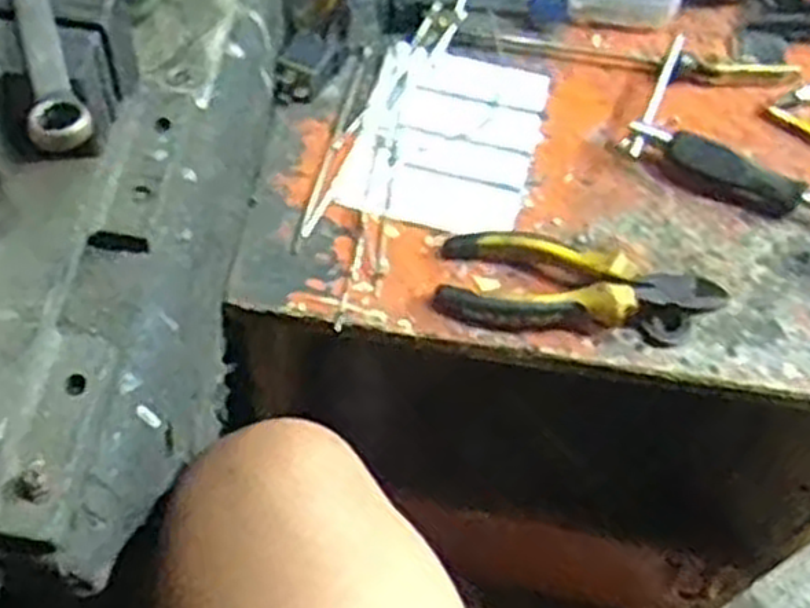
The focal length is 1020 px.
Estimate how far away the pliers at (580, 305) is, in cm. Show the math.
Edges: (442, 257), (724, 288)
Real span parallel to the image plane: about 16.3 cm
Span in the image = sqrt((724 - 442)^2 + (288 - 257)^2) = 284 px
Distance from the camera = focal length * real span / span in the image = 1020 * 16.3 / 284 = 58.5 cm
